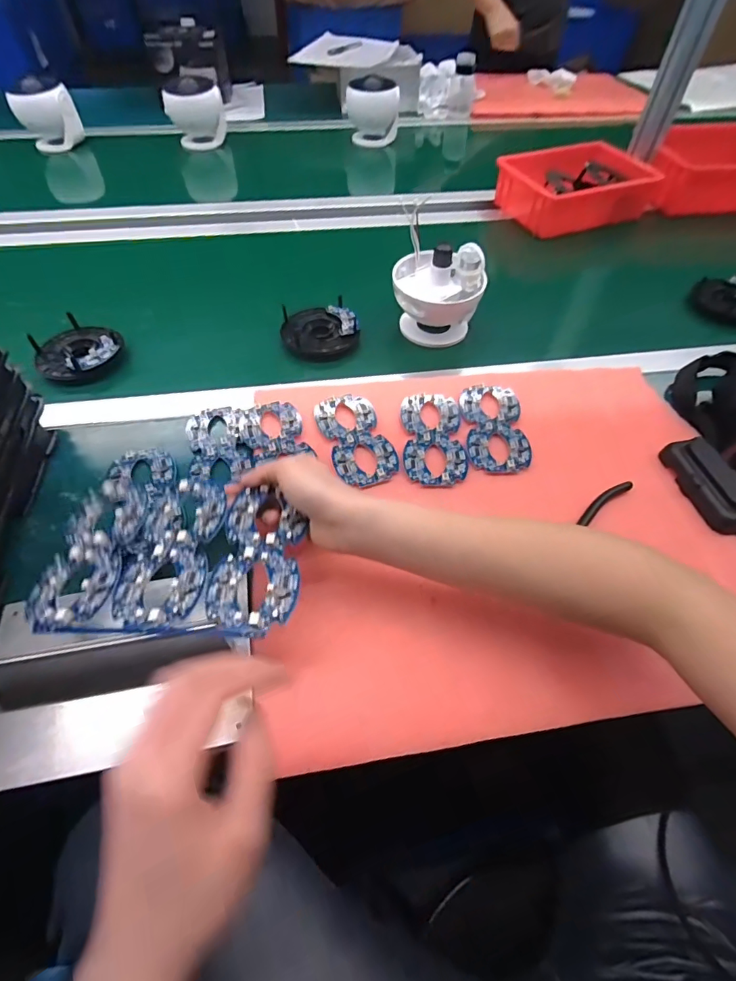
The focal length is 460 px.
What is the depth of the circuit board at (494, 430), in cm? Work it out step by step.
Endpoints: (495, 386), (495, 474)
Actual span ~ 9.8 cm
Span in pixels = 474 - 386 = 88 px
Distance from the camera = focal length * actual span / span in pixels = 460 * 9.8 / 88 = 51.2 cm
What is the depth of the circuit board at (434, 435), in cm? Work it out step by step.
Endpoints: (434, 394), (434, 487)
Actual span ~ 10.1 cm
Span in pixels = 487 - 394 = 93 px
Distance from the camera = focal length * actual span / span in pixels = 460 * 10.1 / 93 = 50.0 cm
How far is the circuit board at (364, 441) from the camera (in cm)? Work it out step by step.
Endpoints: (339, 396), (375, 485)
Actual span ~ 10.4 cm
Span in pixels = sqrt((375 - 339)**2 + (485 - 396)**2) = 96 px
Distance from the camera = focal length * actual span / span in pixels = 460 * 10.4 / 96 = 49.8 cm
